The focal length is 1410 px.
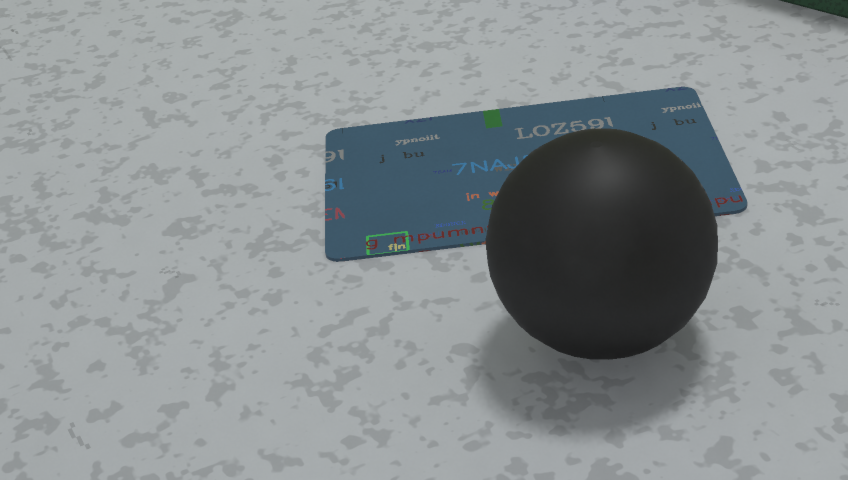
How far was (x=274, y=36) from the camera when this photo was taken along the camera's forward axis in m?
0.38

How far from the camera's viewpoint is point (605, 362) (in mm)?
249

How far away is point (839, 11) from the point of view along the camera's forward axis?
34.9 cm

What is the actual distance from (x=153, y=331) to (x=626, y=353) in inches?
3.64

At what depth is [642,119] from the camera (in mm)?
317

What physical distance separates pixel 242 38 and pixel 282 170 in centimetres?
7.4

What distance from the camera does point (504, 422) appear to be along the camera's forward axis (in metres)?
0.24

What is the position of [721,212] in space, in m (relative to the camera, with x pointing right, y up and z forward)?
(0.060, 0.005, 0.283)

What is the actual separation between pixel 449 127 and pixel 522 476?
0.12 metres

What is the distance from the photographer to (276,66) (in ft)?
1.19

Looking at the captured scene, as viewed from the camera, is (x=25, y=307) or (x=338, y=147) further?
(x=338, y=147)

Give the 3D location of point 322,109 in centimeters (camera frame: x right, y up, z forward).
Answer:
(-2.4, 3.1, 33.9)

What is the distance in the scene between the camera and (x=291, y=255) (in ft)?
0.94

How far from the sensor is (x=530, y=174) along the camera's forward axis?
0.770 feet

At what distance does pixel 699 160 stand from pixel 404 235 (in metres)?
0.07

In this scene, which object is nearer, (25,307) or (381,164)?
(25,307)

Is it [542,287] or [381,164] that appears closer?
[542,287]
